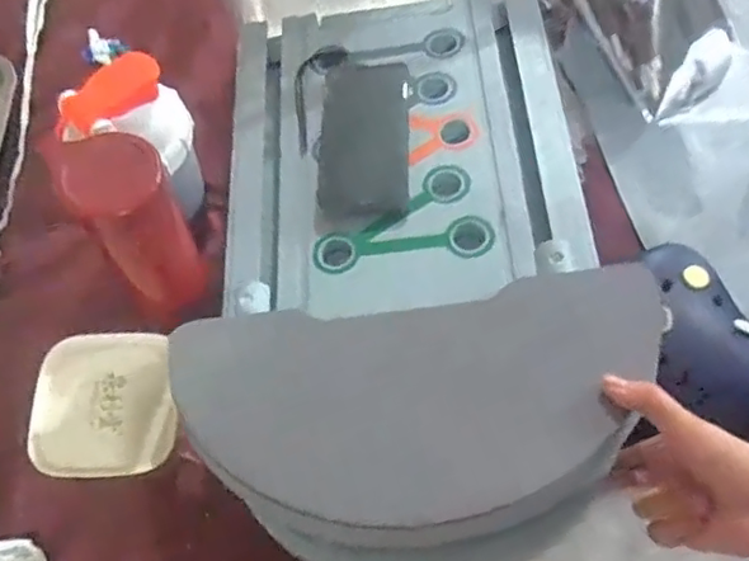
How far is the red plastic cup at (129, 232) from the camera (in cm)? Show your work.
Opposite edges: (92, 135), (167, 312)
True span across the line of sight ≈ 13.9 cm
Span in pixels = √((167 − 92)² + (312 − 135)²) = 192 px
Focal length ≈ 720 px
Distance = focal length × true span / span in pixels = 720 × 13.9 / 192 = 52.1 cm
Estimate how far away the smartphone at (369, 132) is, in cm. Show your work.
Opposite edges: (363, 64), (363, 216)
True span across the line of sight ≈ 13.1 cm
Span in pixels = 216 − 64 = 152 px
Distance = focal length × true span / span in pixels = 720 × 13.1 / 152 = 62.1 cm
